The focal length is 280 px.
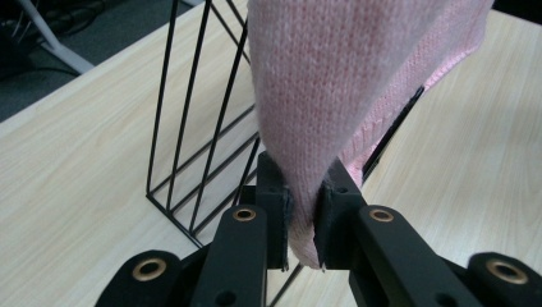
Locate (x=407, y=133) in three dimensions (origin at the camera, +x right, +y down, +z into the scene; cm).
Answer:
(16.4, -2.4, 33.4)

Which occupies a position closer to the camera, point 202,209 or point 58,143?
point 202,209

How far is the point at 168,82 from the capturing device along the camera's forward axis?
0.37m

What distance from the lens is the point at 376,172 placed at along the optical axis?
0.997 feet

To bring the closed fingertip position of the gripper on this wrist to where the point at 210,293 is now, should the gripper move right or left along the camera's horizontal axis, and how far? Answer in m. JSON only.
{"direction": "left", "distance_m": 0.020}

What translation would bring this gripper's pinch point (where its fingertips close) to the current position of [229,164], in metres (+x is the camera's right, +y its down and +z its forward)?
(-0.055, 0.004, 0.190)

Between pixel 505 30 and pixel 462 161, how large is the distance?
1.021ft

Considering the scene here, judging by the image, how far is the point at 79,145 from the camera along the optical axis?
311mm

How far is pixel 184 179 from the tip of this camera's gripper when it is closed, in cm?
20.6

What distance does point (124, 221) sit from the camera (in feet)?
0.87

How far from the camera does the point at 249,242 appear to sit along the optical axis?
0.06m

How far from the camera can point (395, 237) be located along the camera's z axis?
62 mm

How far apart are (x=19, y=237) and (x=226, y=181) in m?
0.20

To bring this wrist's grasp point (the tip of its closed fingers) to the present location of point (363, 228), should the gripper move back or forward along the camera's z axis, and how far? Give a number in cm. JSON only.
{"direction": "back", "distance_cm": 4.6}

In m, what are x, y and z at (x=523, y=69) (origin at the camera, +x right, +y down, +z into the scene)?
(0.370, -0.123, 0.405)

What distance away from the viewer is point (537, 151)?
1.071ft

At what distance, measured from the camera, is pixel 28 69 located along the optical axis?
133.9 centimetres

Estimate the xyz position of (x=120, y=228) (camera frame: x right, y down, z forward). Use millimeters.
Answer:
(-142, 71, 261)

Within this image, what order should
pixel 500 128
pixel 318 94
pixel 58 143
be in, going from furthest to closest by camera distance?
pixel 500 128 → pixel 58 143 → pixel 318 94

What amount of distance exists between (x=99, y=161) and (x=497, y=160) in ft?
1.47

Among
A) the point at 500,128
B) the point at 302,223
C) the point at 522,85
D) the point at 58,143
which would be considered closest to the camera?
the point at 302,223

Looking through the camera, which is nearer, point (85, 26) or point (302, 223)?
point (302, 223)

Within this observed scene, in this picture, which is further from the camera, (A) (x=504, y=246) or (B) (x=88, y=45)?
(B) (x=88, y=45)

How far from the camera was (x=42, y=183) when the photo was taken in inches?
11.21

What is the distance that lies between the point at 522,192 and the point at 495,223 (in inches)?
2.22

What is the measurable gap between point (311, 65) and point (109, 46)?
171.7cm

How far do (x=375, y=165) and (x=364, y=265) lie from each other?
0.822 feet
